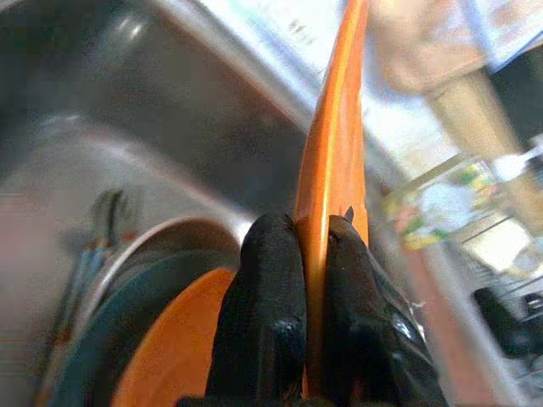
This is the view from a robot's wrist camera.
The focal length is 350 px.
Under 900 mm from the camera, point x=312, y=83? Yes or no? Yes.
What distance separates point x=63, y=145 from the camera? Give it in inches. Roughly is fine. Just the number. 11
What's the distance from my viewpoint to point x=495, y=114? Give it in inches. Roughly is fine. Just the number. 18
